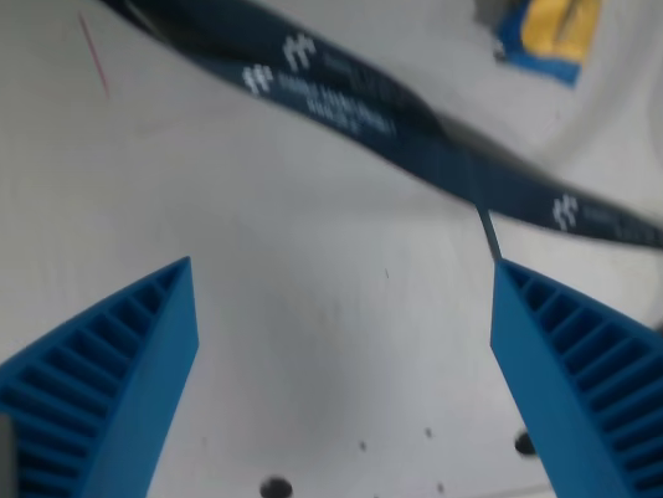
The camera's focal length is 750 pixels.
How much distance separates the camera from the spot at x=355, y=340 (centimetres)? No need to be exact. Digits only.
=> 37
Depth reading at the spot at x=622, y=293 (centimetres)? No need to be exact. Digits only.
=> 36
Using depth, how far is the spot at x=355, y=340 from the spot at x=224, y=304 (centimetres)? No need to be exact. Digits only.
=> 7
how far the spot at x=576, y=31 from the spot at x=113, y=265
In centimetres, please. No need to be exact. Digits only.
=> 23
